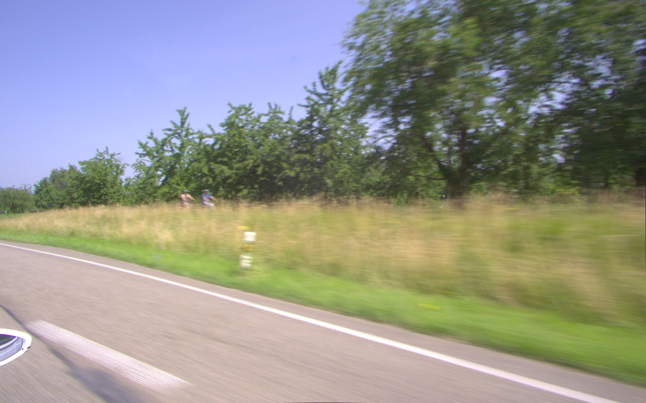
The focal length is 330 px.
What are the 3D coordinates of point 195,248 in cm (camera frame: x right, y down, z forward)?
(-435, 132, 1126)

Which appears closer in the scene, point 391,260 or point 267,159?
point 391,260

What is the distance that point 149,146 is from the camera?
86.9 ft

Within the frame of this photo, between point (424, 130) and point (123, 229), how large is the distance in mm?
14290

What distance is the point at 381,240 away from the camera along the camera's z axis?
8.17 m

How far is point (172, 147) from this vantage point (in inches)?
1101

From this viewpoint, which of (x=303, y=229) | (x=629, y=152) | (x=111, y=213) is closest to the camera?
(x=303, y=229)

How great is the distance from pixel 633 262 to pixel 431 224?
11.2ft

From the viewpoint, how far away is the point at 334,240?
7.93m

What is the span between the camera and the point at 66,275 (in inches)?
296

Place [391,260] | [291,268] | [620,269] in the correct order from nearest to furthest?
[620,269]
[391,260]
[291,268]

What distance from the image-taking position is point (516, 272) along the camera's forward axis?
18.6ft

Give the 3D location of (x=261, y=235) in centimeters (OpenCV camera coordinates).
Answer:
(-193, 84, 1034)

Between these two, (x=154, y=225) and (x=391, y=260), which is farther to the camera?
(x=154, y=225)

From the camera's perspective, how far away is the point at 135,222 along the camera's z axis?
1667cm

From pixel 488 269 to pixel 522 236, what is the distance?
4.17 feet

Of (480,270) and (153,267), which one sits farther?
(153,267)

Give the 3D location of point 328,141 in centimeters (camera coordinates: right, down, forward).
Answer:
(32, -435, 2258)

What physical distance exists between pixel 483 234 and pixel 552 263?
1.50m

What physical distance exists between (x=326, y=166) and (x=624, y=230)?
655 inches

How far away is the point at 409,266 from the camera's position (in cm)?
659

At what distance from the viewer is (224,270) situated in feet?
24.2

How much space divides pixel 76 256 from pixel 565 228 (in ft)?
44.2
